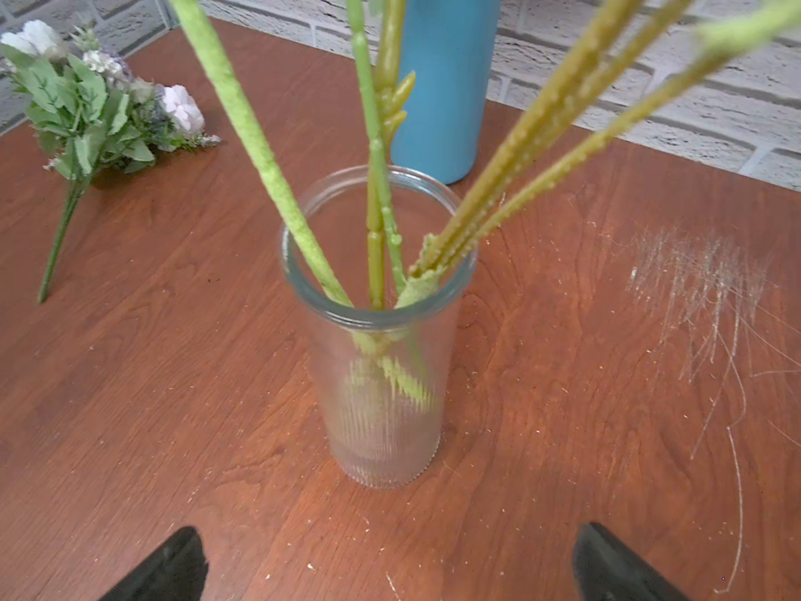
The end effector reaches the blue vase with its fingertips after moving 5.5 cm right, 15.2 cm up and 31.3 cm forward.
